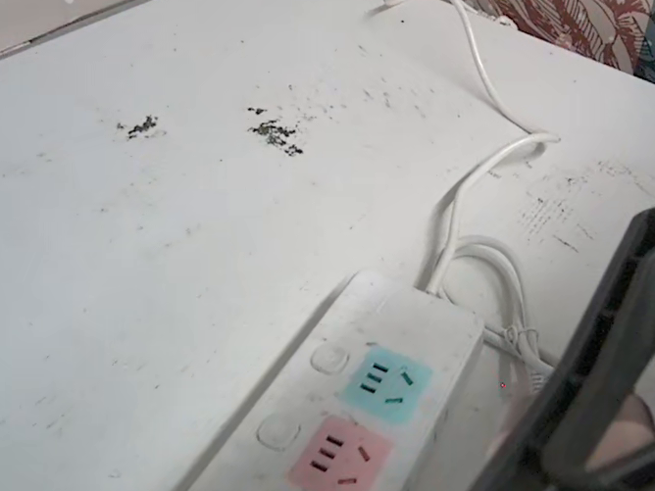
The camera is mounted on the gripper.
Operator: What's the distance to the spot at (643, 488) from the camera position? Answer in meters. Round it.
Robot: 0.07 meters
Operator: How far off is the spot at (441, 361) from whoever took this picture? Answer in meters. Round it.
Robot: 0.33 meters
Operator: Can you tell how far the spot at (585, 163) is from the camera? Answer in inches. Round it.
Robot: 19 inches
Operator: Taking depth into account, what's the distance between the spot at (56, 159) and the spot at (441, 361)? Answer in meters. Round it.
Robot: 0.31 meters
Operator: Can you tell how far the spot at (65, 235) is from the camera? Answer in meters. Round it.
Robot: 0.45 meters
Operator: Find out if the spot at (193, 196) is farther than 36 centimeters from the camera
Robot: Yep
